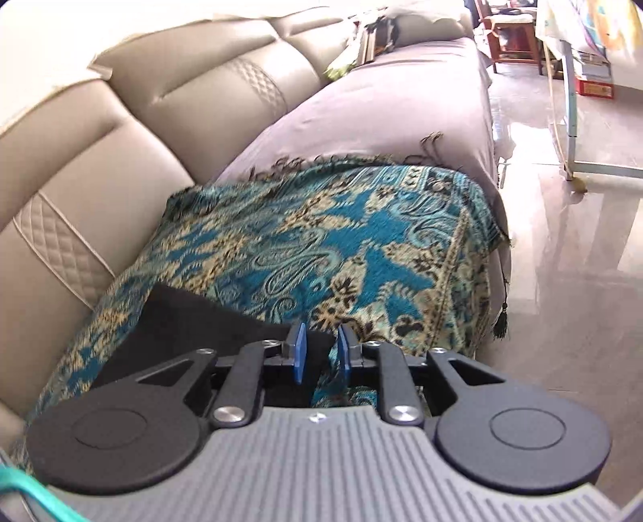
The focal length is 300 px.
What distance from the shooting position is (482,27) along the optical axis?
1559mm

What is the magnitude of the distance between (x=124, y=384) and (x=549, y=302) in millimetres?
697

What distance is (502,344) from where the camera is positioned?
480mm

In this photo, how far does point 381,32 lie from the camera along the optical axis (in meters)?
1.05

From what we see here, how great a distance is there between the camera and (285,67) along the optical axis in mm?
840

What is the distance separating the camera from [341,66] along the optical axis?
0.99 metres

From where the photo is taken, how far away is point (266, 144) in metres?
0.62

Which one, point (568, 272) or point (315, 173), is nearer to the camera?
point (315, 173)

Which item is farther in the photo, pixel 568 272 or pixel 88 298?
pixel 568 272

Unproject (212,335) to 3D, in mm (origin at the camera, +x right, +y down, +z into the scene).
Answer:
(-81, 62, 215)

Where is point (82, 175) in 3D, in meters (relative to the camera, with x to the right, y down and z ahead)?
(-0.458, -0.155, 0.434)

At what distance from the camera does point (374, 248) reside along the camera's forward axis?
0.815 feet

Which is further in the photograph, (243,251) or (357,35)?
(357,35)

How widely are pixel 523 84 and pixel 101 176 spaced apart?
7.352 feet

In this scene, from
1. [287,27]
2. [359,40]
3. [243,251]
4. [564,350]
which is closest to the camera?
[243,251]

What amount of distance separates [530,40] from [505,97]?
0.74m

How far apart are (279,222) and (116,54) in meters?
0.69

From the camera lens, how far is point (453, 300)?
8.05 inches

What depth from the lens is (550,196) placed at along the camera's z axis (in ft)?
2.29

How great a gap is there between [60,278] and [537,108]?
1.93 metres

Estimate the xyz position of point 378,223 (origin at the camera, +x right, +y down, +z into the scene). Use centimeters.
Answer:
(5.5, -2.9, 27.2)

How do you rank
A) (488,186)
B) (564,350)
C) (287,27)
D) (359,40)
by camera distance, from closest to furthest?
(488,186)
(564,350)
(287,27)
(359,40)

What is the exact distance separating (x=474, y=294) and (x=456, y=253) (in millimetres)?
38
